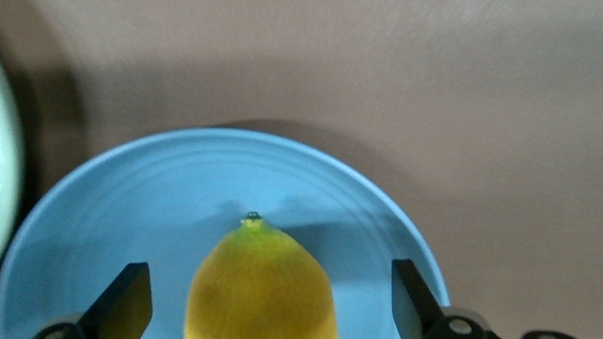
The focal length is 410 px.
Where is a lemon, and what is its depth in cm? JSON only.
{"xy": [261, 298], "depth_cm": 14.1}
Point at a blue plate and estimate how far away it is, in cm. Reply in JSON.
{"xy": [95, 221], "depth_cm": 18.2}
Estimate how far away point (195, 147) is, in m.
0.17
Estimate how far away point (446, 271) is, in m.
0.20
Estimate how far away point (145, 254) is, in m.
0.19
